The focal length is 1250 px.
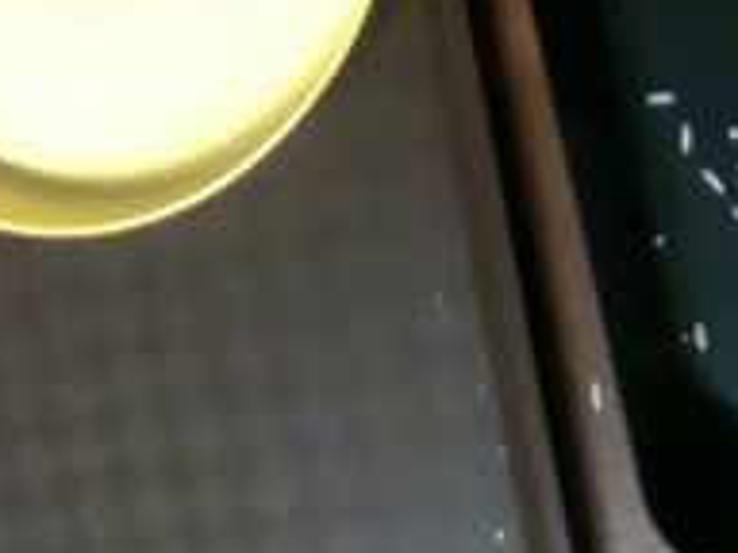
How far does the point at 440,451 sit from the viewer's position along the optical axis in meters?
0.315

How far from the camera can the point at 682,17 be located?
0.954 ft

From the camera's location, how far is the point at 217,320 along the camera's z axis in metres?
0.336

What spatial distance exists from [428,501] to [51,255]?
0.126m

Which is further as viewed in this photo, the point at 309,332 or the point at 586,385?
the point at 309,332

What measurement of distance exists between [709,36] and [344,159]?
9.6cm

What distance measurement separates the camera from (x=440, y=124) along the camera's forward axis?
31.2 centimetres

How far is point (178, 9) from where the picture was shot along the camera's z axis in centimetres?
33.6

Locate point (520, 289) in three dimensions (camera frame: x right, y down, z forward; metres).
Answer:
(0.038, 0.003, 0.304)

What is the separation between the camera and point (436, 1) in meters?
0.308

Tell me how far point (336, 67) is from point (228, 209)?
5.3cm

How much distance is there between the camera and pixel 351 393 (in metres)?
0.323

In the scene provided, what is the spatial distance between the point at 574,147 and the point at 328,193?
2.64 inches

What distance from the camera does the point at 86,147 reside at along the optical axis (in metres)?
0.347

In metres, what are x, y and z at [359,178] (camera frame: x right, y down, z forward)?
(-0.002, -0.025, 0.320)

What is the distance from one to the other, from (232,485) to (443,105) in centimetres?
11.6

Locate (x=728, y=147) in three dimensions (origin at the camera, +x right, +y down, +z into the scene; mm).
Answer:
(85, -30, 288)

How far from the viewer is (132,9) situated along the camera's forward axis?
1.118 ft
